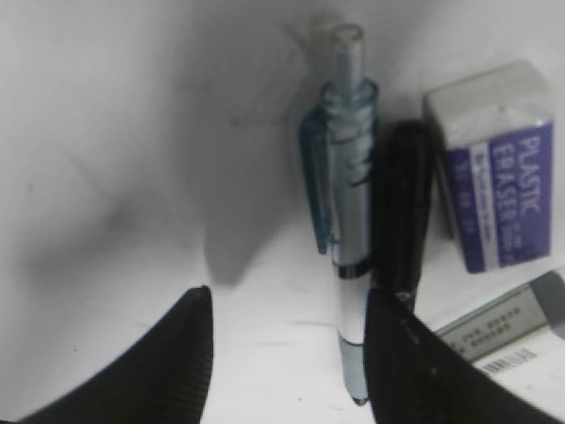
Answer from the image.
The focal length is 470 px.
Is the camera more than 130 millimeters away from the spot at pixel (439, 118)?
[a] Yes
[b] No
[b]

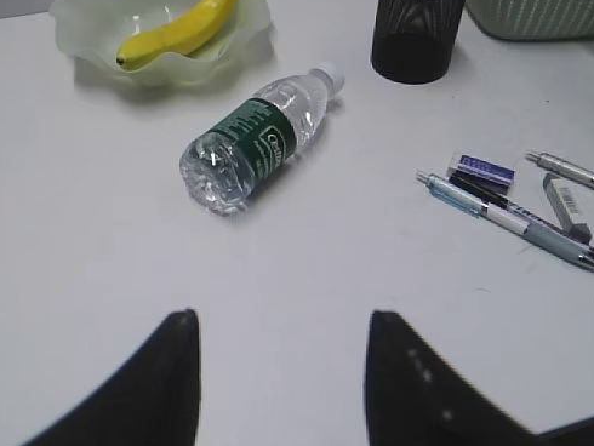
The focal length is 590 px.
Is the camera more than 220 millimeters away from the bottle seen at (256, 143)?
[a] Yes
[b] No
[a]

